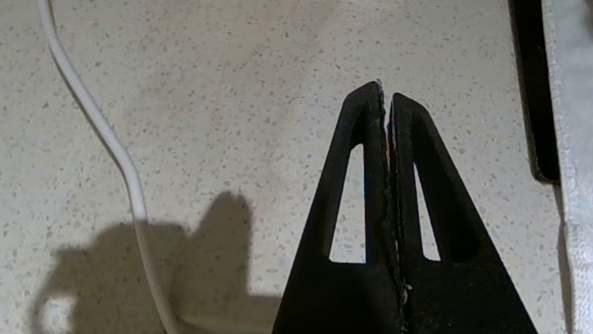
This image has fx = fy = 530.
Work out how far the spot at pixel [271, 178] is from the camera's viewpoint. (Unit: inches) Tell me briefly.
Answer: Looks like 12.7 inches.
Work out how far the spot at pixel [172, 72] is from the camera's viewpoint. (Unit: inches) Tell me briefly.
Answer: Looks like 14.2 inches.
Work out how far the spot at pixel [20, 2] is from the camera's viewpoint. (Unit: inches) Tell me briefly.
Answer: Looks like 15.3 inches.
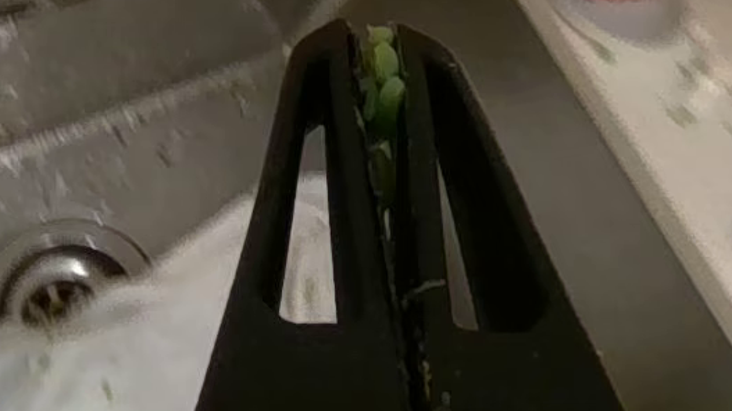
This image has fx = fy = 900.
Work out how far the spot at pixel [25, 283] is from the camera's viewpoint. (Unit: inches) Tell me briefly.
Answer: Looks like 20.2 inches.
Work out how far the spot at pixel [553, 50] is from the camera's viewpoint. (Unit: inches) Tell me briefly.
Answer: Looks like 20.4 inches.
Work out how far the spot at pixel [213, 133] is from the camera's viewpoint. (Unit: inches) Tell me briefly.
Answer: Looks like 23.5 inches.
